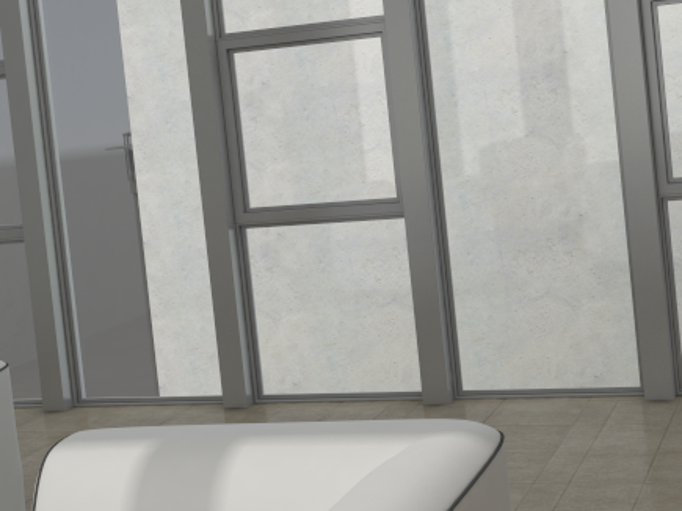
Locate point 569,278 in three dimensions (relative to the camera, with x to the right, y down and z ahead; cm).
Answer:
(93, 9, 567)

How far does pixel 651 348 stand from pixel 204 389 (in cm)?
202

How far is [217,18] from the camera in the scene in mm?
5997

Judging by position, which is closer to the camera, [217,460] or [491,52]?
[217,460]

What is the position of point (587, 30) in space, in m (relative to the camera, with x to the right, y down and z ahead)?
(0.98, -0.90, 5.49)

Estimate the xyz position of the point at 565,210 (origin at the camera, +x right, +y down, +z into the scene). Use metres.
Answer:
(0.91, -0.18, 5.63)

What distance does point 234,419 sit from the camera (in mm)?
5944

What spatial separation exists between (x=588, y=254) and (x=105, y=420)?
7.28 ft

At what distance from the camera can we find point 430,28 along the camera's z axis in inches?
225

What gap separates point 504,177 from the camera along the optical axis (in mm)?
5698

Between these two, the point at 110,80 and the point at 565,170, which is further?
the point at 110,80

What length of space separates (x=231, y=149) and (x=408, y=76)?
0.90 metres

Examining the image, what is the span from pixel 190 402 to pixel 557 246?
1821 millimetres

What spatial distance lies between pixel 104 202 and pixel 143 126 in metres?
0.41

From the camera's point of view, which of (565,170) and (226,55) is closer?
(565,170)

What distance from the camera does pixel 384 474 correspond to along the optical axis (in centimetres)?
237

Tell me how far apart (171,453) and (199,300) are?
3.53m

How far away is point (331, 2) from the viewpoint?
583cm

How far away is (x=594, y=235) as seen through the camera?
561 centimetres

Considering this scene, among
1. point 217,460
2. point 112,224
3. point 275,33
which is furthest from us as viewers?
point 112,224

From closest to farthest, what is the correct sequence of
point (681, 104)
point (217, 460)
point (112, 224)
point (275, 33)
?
point (217, 460) < point (681, 104) < point (275, 33) < point (112, 224)

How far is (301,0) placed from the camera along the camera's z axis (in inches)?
231

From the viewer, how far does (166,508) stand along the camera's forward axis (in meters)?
2.71
